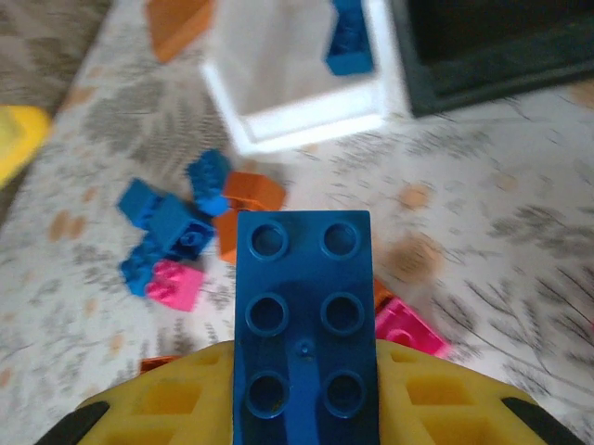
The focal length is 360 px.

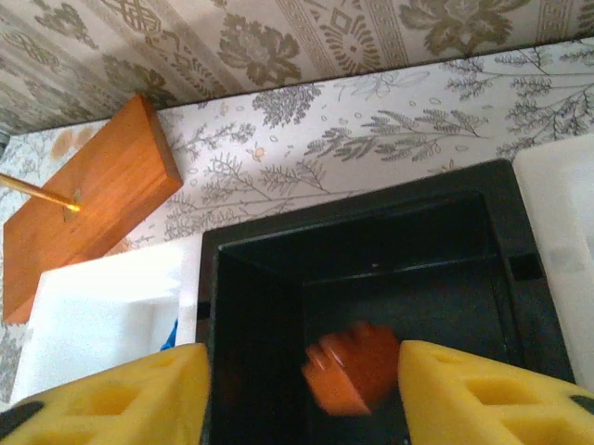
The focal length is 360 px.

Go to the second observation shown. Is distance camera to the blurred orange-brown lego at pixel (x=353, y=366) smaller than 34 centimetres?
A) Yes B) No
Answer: A) Yes
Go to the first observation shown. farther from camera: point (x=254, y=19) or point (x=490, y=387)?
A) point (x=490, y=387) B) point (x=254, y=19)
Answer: B) point (x=254, y=19)
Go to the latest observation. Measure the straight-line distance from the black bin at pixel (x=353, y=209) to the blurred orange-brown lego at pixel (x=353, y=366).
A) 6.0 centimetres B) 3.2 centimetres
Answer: A) 6.0 centimetres
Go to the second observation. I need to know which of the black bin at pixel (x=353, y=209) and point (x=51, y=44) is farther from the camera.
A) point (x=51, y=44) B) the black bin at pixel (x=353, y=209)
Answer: A) point (x=51, y=44)
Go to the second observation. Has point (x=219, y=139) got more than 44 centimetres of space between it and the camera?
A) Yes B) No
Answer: B) No
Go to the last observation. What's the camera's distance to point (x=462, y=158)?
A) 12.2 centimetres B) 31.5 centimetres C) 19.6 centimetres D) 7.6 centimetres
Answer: C) 19.6 centimetres
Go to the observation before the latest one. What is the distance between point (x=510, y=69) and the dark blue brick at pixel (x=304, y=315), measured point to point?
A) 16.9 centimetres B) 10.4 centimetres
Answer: A) 16.9 centimetres
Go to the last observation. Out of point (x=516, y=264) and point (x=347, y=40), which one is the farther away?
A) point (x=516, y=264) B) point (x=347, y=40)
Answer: B) point (x=347, y=40)
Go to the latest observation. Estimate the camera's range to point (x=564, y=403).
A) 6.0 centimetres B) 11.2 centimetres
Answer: A) 6.0 centimetres
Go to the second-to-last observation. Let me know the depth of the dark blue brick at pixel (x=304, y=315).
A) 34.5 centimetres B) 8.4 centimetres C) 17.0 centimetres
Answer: B) 8.4 centimetres
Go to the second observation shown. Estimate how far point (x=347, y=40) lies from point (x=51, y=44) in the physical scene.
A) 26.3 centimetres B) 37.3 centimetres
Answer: A) 26.3 centimetres
